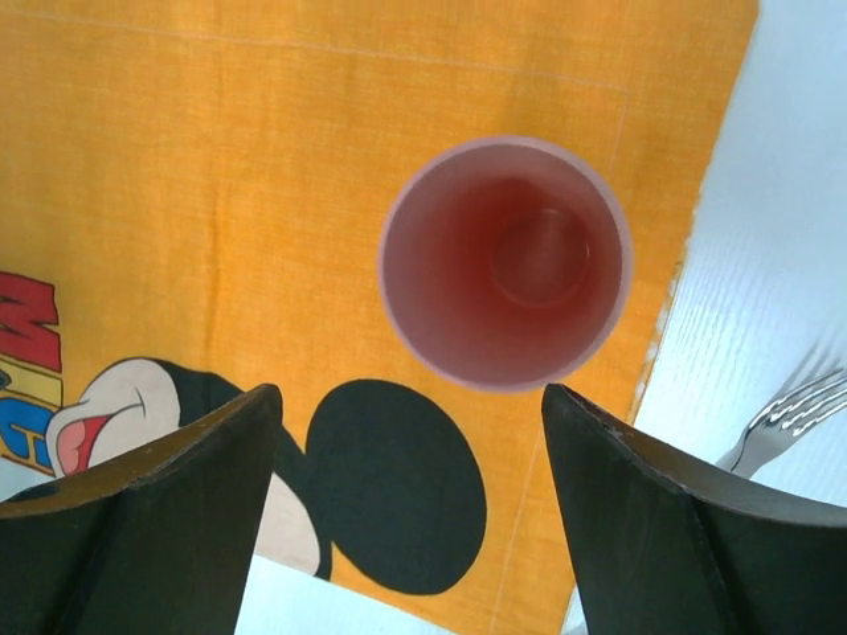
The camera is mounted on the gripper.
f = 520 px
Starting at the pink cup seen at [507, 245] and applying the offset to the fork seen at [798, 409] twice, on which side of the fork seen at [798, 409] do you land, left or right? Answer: Right.
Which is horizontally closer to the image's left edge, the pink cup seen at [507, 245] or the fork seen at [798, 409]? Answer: The pink cup.
